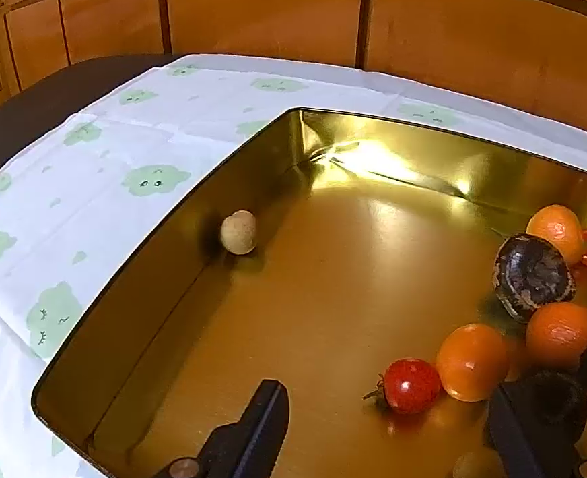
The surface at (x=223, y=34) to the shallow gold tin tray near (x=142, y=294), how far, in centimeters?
About 55.1 cm
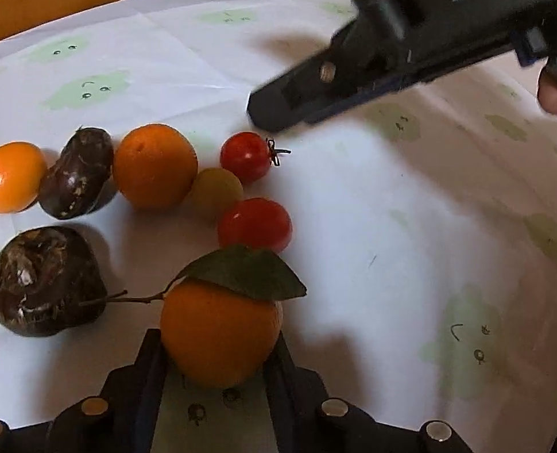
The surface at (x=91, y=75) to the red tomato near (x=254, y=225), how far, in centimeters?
About 19.6 cm
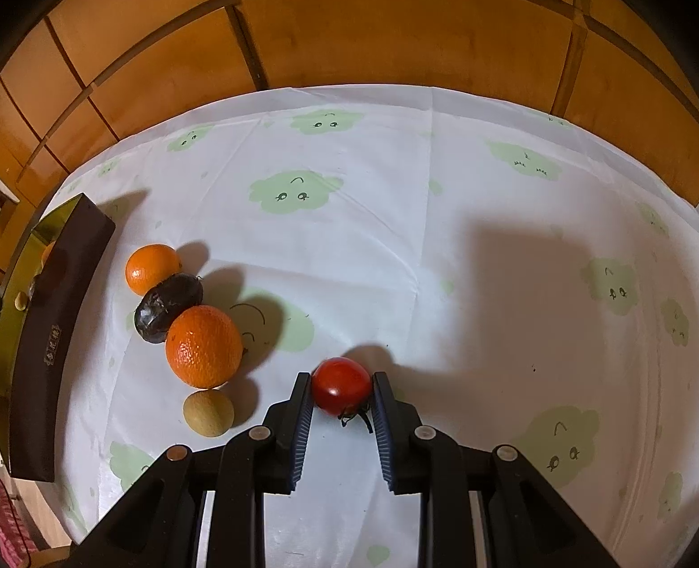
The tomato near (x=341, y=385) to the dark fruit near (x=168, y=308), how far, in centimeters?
About 9.2 cm
